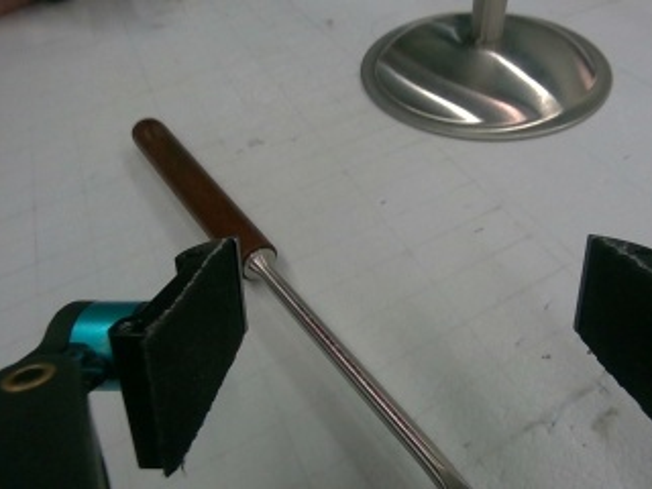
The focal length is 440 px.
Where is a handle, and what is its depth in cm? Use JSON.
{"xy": [225, 223], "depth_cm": 18.0}
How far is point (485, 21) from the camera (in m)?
0.246
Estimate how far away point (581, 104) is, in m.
0.235
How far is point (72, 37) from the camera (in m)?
0.343
